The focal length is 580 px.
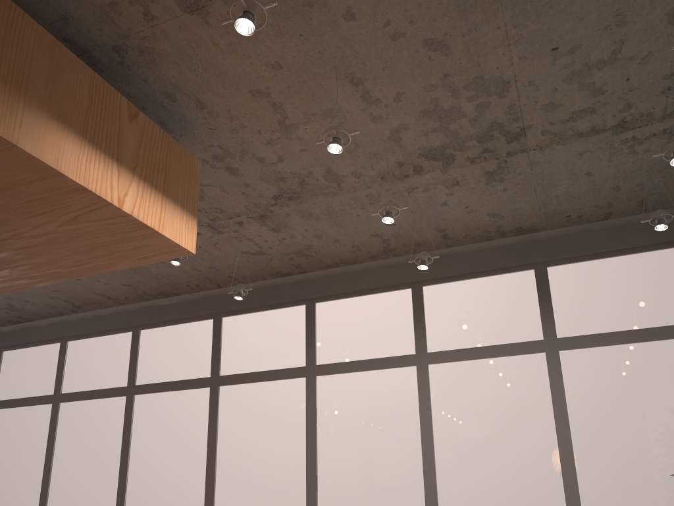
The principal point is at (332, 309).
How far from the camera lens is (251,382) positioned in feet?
17.8

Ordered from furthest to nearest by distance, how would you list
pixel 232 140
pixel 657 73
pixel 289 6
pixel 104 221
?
1. pixel 232 140
2. pixel 657 73
3. pixel 104 221
4. pixel 289 6

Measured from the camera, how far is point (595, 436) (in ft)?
13.7

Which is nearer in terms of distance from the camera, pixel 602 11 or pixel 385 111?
pixel 602 11

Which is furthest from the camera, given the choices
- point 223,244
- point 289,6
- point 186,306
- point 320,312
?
point 186,306

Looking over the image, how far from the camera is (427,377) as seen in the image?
4.78 metres

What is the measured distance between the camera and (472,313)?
4.78 meters

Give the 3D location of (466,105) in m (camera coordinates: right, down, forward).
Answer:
(0.74, -1.13, 3.21)

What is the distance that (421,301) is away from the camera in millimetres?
4985

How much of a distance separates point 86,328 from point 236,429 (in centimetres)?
229

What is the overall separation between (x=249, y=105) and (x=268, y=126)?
0.70 ft

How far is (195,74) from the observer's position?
2941 mm

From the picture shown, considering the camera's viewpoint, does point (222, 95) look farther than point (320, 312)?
No

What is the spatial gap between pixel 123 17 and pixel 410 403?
340cm

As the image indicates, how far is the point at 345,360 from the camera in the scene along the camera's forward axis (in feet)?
16.8

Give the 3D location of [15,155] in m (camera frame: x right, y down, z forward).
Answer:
(-1.22, -0.59, 2.24)

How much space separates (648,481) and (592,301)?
1.33 metres

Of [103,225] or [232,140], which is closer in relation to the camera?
[103,225]

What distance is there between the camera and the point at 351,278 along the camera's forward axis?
5275 mm

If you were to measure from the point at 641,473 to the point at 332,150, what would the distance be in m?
3.09

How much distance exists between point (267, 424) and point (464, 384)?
5.90 feet

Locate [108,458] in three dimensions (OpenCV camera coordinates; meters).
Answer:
(-2.25, 1.50, 5.83)

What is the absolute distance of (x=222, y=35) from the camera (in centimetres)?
270
